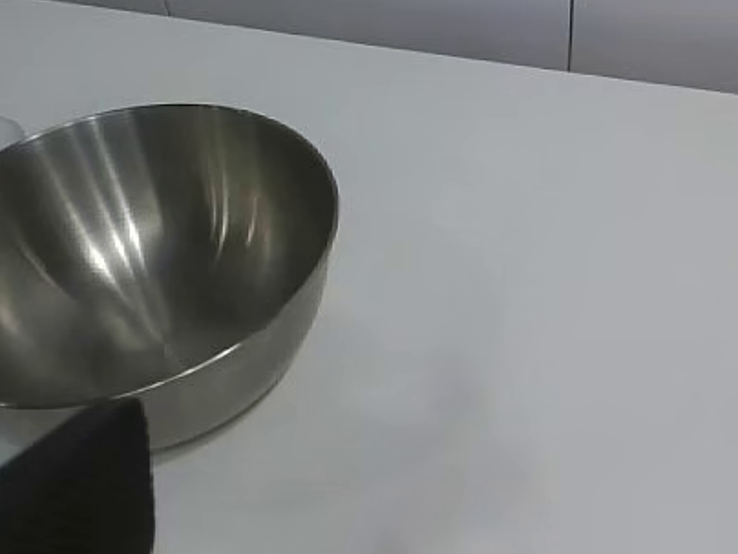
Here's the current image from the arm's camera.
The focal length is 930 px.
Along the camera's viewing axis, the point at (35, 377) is four hundred ninety-seven millimetres out.
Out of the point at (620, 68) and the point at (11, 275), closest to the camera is the point at (11, 275).
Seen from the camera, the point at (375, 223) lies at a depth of five hundred ninety-seven millimetres.
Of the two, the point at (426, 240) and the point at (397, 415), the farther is the point at (426, 240).
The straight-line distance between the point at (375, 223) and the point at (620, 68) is two hundred eighty-four millimetres.
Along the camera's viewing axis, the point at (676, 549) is four hundred eleven millimetres out.
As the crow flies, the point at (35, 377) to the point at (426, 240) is two hundred thirty-one millimetres.
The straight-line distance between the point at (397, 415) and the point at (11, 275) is two hundred sixteen millimetres.
